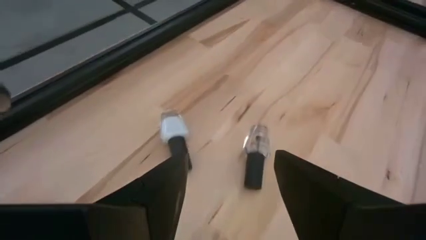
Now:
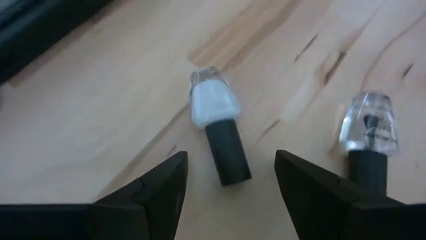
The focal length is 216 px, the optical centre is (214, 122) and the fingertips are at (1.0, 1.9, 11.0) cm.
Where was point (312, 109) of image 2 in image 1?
[230, 134]
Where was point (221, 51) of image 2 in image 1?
[180, 103]
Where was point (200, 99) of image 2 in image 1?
[165, 126]
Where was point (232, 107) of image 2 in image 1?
[184, 129]
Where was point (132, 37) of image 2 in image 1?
[127, 93]
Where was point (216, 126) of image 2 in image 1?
[173, 140]
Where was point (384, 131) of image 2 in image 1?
[264, 143]
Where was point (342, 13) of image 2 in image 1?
[250, 85]
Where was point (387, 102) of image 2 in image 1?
[266, 129]
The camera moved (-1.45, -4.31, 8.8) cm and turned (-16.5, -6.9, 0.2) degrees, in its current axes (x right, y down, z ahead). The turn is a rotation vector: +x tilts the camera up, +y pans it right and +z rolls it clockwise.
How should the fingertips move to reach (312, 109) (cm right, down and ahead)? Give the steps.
Match in image 1: (230, 134)
Lens distortion: small
With the camera's turn undone = (230, 134) rotated by (16.5, 6.9, -0.2) degrees = (257, 70)
Parallax in x = 257 − 312 = -55 px
Pixels from centre = 257 − 214 = 43 px
Depth = (focal length × move right − pixels from centre × move ahead) / parallax = (216 × (-1.45) − 43 × 8.8) / (-55) = (-313.2 − 378.4) / (-55) = -691.6 / (-55) = 12.6 cm
Right of the camera = (x − centre x) × depth / focal length = (312 − 214) × 12.6 / 216 = 5.7 cm
Down from the camera = (y − centre y) × depth / focal length = (109 − 122) × 12.6 / 216 = -0.8 cm
From the fingertips = (right, down, depth) − fingertips = (5.7, -0.8, 12.6) − (1.0, 1.9, 11.0) = (4.7, -2.7, 1.6) cm
If I closed now, would that point be between the fingertips? no
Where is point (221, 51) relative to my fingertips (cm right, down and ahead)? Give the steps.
Match in image 1: (180, 103)
Lens distortion: small
With the camera's turn undone = (180, 103) rotated by (16.5, 6.9, -0.2) degrees = (205, 37)
Parallax in x = 205 − 221 = -16 px
Pixels from centre = 205 − 214 = -9 px
Depth = (focal length × move right − pixels from centre × move ahead) / parallax = (216 × (-1.45) − (-9) × 8.8) / (-16) = (-313.2 − (-79.2)) / (-16) = -234 / (-16) = 14.6 cm
Right of the camera = (x − centre x) × depth / focal length = (221 − 214) × 14.6 / 216 = 0.5 cm
Down from the camera = (y − centre y) × depth / focal length = (51 − 122) × 14.6 / 216 = -4.8 cm
From the fingertips = (right, down, depth) − fingertips = (0.5, -4.8, 14.6) − (1.0, 1.9, 11.0) = (-0.5, -6.7, 3.6) cm
If I closed now, would that point be between the fingertips? no
